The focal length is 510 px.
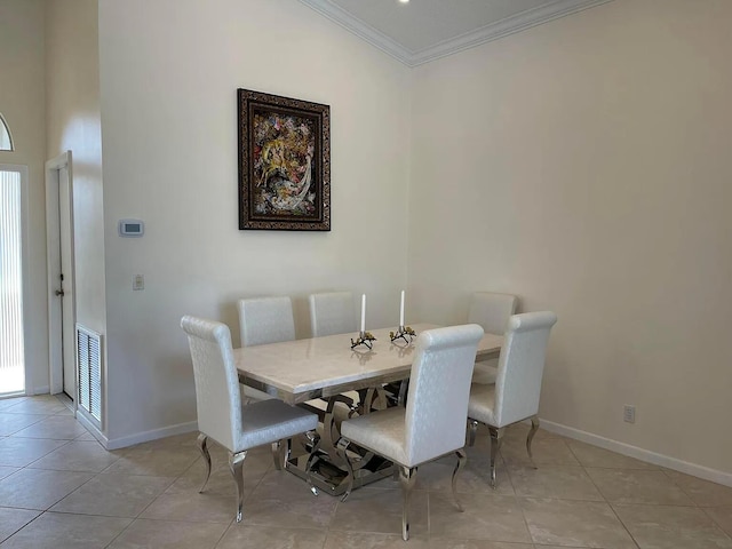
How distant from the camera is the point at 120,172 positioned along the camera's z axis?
3.48 m

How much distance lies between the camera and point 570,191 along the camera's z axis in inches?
151

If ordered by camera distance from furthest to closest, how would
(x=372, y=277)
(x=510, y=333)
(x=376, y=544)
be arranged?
(x=372, y=277) > (x=510, y=333) > (x=376, y=544)

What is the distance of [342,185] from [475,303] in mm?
1600

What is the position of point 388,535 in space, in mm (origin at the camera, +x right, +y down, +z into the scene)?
(109, 1282, 2516)

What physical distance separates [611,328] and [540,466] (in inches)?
42.7

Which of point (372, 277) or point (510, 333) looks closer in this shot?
point (510, 333)

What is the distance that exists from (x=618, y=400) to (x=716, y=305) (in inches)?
36.0

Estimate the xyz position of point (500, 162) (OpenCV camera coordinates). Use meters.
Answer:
(1.13, -0.94, 4.30)

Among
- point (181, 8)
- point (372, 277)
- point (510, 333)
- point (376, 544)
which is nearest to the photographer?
point (376, 544)

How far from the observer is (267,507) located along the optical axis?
109 inches

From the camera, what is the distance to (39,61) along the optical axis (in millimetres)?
4586

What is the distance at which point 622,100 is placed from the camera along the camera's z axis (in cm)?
353

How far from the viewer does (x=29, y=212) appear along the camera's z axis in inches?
182

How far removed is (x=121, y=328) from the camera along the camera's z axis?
140 inches

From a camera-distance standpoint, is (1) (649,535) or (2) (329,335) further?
(2) (329,335)

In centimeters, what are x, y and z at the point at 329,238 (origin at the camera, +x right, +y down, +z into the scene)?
(-33, -33, 464)

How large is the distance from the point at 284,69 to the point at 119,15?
4.14 feet

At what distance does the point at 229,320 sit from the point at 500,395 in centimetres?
218

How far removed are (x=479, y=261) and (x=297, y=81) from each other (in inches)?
86.0

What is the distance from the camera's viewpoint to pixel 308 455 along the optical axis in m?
3.31

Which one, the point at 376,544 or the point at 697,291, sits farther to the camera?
the point at 697,291

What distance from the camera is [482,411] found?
3.06m
